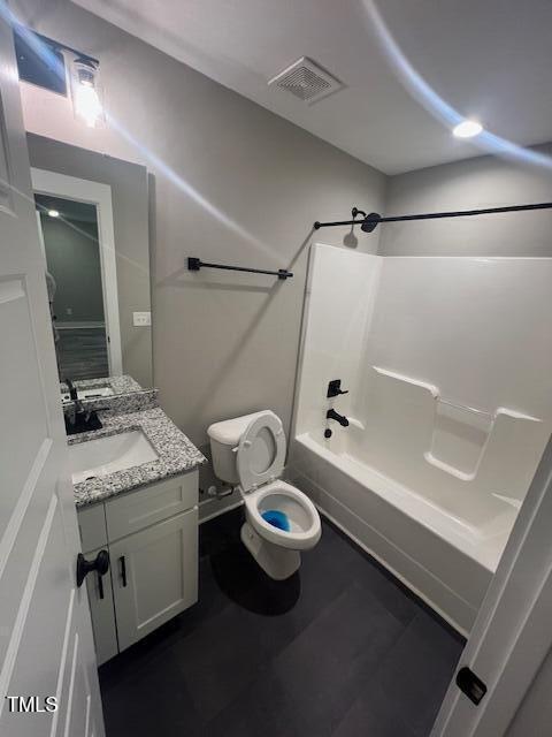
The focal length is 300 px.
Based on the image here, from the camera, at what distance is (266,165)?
1637mm

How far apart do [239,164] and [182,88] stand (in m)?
0.37

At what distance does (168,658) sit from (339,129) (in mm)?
2773

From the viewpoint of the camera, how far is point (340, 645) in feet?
4.56

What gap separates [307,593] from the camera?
1608 mm

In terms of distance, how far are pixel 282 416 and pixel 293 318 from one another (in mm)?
732

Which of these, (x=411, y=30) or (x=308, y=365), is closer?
(x=411, y=30)

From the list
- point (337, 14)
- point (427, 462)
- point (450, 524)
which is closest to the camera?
point (337, 14)

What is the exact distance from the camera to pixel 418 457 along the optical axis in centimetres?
215

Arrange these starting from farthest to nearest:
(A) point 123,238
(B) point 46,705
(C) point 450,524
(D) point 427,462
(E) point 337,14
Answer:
(D) point 427,462 → (C) point 450,524 → (A) point 123,238 → (E) point 337,14 → (B) point 46,705

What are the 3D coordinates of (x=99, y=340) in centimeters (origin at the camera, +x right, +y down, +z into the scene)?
(-83, -13, 139)

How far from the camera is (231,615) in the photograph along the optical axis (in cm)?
147

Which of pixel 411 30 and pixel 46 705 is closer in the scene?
pixel 46 705

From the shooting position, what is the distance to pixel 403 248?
2289mm

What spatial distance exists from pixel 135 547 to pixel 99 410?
63cm

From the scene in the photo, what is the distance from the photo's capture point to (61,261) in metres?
1.22

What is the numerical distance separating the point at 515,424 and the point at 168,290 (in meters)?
2.08

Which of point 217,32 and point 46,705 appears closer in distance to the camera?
point 46,705

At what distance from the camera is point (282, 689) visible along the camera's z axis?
122cm

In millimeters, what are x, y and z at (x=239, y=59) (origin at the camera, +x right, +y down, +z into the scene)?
(-150, -1278, 1222)

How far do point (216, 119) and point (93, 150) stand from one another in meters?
0.61

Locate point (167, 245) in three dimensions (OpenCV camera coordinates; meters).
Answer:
(-0.53, -0.60, 1.44)

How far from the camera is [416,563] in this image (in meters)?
1.63
